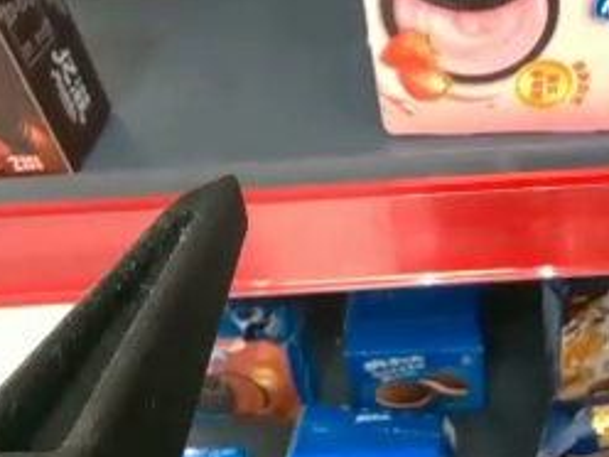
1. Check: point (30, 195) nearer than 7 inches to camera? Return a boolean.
false
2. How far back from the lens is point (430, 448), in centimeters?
Close to 58.4 centimeters.
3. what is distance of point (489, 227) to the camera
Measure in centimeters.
It's roughly 29.3 centimeters from the lens.
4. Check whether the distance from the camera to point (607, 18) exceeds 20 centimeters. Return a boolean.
true
